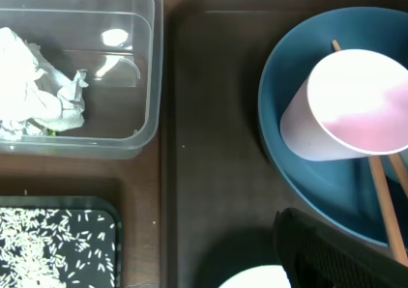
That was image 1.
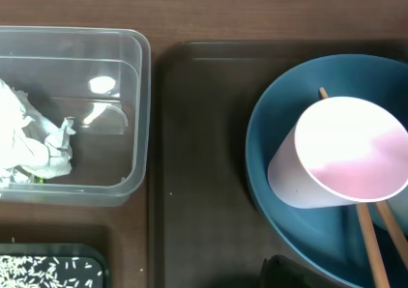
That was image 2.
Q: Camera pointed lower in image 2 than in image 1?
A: no
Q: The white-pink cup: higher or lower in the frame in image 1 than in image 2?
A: higher
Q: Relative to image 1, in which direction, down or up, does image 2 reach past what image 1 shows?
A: up
